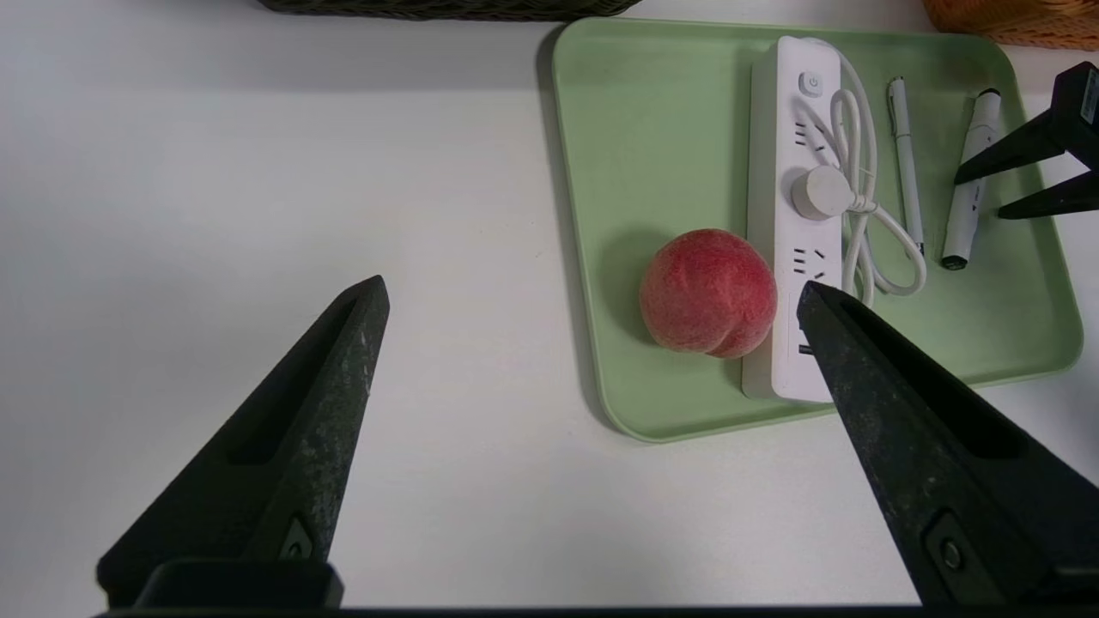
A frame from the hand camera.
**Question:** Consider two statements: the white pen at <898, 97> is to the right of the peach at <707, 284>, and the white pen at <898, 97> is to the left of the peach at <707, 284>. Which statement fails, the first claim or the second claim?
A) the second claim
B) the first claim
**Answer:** A

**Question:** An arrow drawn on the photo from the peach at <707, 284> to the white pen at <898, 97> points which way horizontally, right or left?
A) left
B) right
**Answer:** B

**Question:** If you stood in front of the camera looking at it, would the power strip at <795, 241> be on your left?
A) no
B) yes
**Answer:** B

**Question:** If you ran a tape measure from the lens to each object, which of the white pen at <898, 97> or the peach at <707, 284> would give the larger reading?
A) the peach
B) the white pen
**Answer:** B

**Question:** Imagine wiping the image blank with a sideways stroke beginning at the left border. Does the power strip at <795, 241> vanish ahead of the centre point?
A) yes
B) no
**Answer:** B

